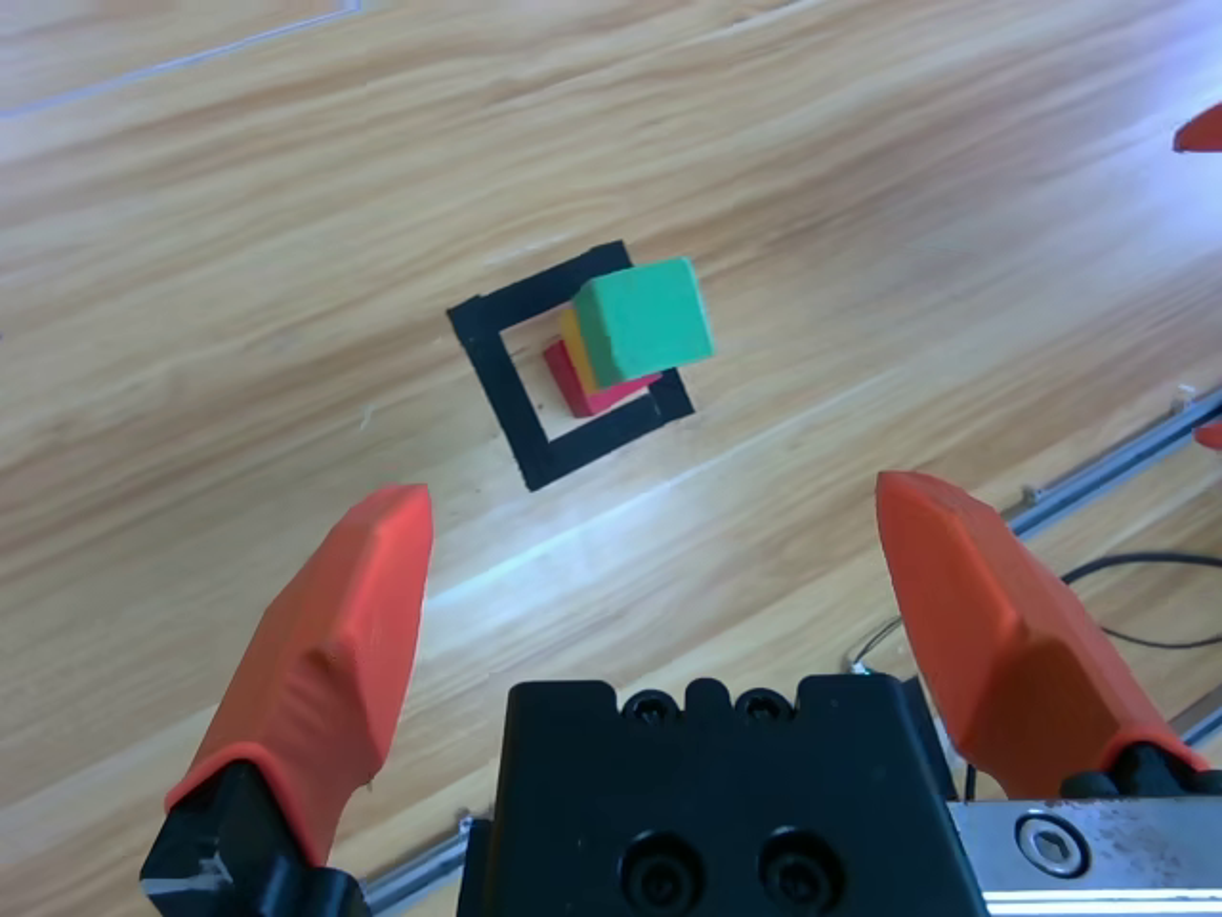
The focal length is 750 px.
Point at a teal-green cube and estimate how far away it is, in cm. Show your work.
Pixel: (642, 319)
Edges: (584, 337), (701, 303)
Apparent size = sqrt((701 - 584)^2 + (337 - 303)^2) = 122 px
Real size: about 5.1 cm
Distance from the camera = focal length * real size / apparent size = 750 * 5.1 / 122 = 31.4 cm
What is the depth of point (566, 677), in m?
0.399
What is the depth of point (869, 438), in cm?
44.4
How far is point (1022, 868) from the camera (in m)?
0.065
